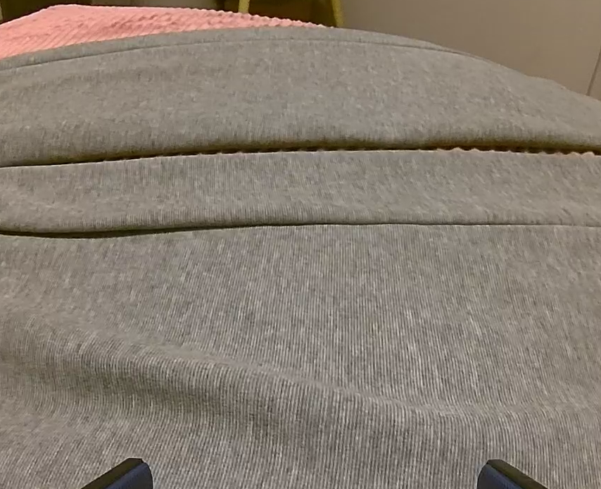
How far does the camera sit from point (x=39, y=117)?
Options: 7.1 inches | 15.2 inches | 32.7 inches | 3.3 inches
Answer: 15.2 inches
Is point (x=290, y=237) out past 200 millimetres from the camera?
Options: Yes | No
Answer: Yes
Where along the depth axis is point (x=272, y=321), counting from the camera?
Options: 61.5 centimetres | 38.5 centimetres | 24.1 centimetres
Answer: 24.1 centimetres
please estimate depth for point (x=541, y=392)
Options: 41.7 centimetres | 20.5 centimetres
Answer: 20.5 centimetres
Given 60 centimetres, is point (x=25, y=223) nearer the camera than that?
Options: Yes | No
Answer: Yes
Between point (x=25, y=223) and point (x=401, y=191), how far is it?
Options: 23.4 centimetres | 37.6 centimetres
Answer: 23.4 centimetres
